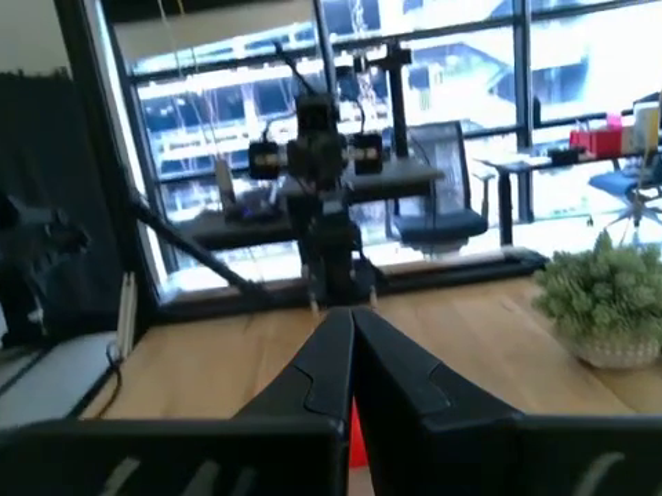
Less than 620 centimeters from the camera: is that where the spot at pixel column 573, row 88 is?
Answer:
Yep
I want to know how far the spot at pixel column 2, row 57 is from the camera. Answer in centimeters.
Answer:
286.8 centimeters
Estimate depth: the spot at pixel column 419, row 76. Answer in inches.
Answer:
141.8 inches
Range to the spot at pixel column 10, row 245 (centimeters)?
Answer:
80.6 centimeters
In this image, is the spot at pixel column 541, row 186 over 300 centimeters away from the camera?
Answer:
Yep
